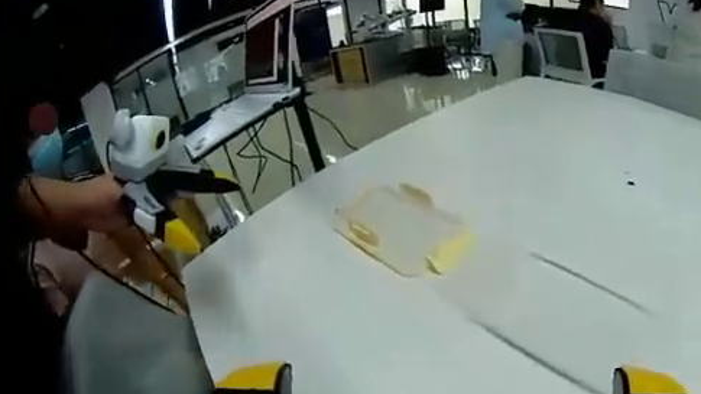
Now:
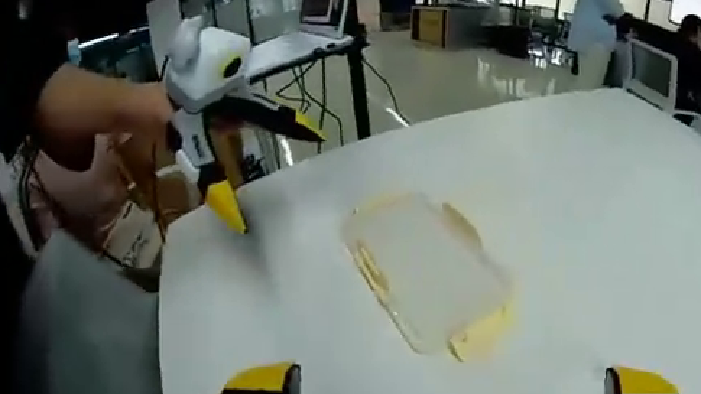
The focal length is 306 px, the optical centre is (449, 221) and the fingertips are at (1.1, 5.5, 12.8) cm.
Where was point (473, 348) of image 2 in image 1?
[447, 263]
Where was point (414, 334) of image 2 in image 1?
[400, 267]
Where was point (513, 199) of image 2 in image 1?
[453, 172]
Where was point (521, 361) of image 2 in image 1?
[482, 264]
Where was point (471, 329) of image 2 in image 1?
[442, 252]
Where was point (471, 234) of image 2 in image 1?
[425, 199]
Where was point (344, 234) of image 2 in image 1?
[333, 225]
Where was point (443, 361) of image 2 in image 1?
[426, 278]
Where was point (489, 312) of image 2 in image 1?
[453, 241]
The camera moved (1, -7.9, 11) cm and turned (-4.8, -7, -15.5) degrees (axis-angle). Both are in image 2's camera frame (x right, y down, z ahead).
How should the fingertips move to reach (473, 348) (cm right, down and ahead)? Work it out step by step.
In image 1: (447, 263)
Lens distortion: too large to triangulate
Estimated depth: about 22.4 cm
Right of the camera: about 1.9 cm
Down from the camera: about 9.9 cm
Offset = (right, down, depth) - fingertips = (1.9, 9.9, 22.4) - (1.1, 5.5, 12.8) = (0.8, 4.4, 9.6) cm
Would the fingertips close on that exact spot? no
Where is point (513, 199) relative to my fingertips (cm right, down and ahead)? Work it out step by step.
In image 1: (453, 172)
Lens distortion: small
Corrected for the turn = (453, 172) rotated by (4.8, 7, 15.5) degrees = (508, 153)
Disparity in y = 153 - 199 = -46 px
Pixels from centre = 153 - 221 = -68 px
Depth = (focal length * move down - pixels from centre * move ahead) / disparity = (306 * (-7.9) - (-68) * 11) / (-46) = (-2417.4 - (-748)) / (-46) = -1669.4 / (-46) = 36.3 cm
Right of the camera: about 7.8 cm
Down from the camera: about -2.6 cm
Offset = (right, down, depth) - fingertips = (7.8, -2.6, 36.3) - (1.1, 5.5, 12.8) = (6.7, -8.1, 23.5) cm
Would the fingertips close on that exact spot? no
